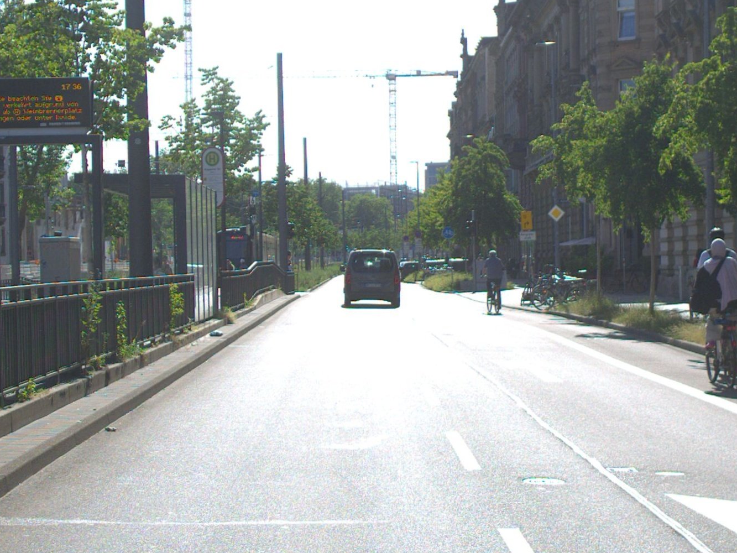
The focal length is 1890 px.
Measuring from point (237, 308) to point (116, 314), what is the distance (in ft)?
63.0

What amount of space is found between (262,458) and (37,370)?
270cm

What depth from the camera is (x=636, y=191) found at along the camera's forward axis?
145ft

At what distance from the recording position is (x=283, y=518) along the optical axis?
11.1m

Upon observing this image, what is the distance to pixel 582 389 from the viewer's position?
870 inches

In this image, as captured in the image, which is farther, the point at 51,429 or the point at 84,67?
the point at 84,67

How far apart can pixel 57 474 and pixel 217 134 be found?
33051 millimetres

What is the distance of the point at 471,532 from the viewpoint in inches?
428

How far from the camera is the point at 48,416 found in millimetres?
15899

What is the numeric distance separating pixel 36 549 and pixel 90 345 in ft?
30.3

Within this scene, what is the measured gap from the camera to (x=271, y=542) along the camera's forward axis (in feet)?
33.5

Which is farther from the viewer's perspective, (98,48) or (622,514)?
(98,48)

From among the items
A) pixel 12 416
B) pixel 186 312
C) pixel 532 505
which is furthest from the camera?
pixel 186 312

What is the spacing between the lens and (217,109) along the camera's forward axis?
4537 centimetres

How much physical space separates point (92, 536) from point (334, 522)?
5.05 ft

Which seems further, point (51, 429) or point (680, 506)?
point (51, 429)

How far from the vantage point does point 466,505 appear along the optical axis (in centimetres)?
1193

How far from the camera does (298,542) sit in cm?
1023

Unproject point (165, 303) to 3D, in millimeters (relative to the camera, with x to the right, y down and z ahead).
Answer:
(-2763, 364, 25728)

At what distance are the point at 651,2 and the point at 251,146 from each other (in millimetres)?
35401

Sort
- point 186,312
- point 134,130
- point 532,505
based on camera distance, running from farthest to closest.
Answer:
1. point 186,312
2. point 134,130
3. point 532,505

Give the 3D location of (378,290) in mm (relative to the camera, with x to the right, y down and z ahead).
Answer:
(305, 445, 59329)

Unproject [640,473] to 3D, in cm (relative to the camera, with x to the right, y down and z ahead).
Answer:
(198, 142, 1379)
